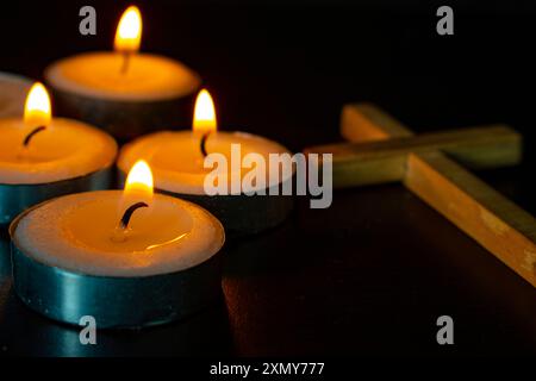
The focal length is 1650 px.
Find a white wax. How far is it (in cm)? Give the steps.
Pixel: (98, 243)
Edges: (14, 233), (224, 238)
Apparent size = sqrt((224 - 14)**2 + (238 - 233)**2) = 210 px
Physical size ~ 3.8 cm
Depth = focal length * physical size / apparent size = 1650 * 3.8 / 210 = 29.9 cm
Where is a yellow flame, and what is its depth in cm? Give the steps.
Pixel: (129, 31)
Edges: (124, 51), (134, 6)
Apparent size = sqrt((134 - 124)**2 + (51 - 6)**2) = 46 px
Physical size ~ 1.1 cm
Depth = focal length * physical size / apparent size = 1650 * 1.1 / 46 = 39.5 cm
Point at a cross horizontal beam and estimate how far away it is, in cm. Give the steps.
Pixel: (398, 149)
Edges: (305, 151), (519, 142)
Apparent size = sqrt((519 - 305)**2 + (151 - 142)**2) = 214 px
Physical size ~ 4.8 cm
Depth = focal length * physical size / apparent size = 1650 * 4.8 / 214 = 37.0 cm
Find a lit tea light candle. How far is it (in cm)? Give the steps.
Pixel: (117, 255)
Edges: (14, 257), (217, 255)
Apparent size = sqrt((217 - 14)**2 + (257 - 255)**2) = 203 px
Physical size ~ 3.6 cm
Depth = focal length * physical size / apparent size = 1650 * 3.6 / 203 = 29.3 cm
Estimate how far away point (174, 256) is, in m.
0.29
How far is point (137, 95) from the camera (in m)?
0.37
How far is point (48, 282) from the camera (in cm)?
29.0
